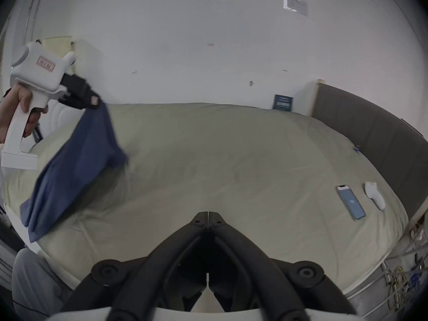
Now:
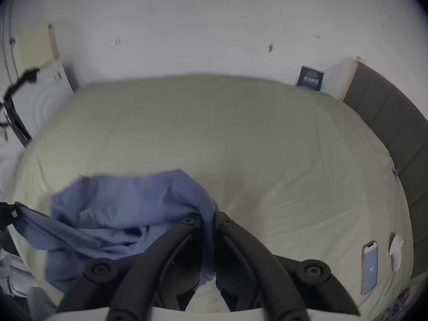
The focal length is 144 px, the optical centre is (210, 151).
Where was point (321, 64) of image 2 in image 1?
[290, 91]
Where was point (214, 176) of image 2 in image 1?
[220, 149]
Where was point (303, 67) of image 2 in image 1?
[276, 95]
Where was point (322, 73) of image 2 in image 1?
[291, 98]
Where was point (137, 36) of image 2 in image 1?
[151, 70]
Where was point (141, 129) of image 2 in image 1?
[168, 129]
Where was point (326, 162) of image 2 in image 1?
[290, 145]
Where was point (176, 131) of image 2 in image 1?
[193, 131]
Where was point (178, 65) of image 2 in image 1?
[182, 96]
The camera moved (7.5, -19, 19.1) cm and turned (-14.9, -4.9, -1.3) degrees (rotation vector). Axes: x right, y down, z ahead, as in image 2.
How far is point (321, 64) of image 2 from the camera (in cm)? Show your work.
Same point in image 1: (290, 91)
Lens distortion: too large to triangulate
Depth ≈ 60.7 cm
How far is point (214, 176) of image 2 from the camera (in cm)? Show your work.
Same point in image 1: (220, 149)
Lens distortion: small
Corrected for the turn = (220, 149) rotated by (14.9, 4.9, 1.3) degrees = (234, 111)
Disparity in y = 111 - 176 = -65 px
Pixels from centre = 111 - 151 = -40 px
Depth = (focal length × move down - pixels from centre × move ahead) / disparity = (144 × (-19) - (-40) × 19.1) / (-65) = (-2736 - (-764)) / (-65) = -1972 / (-65) = 30.3 cm
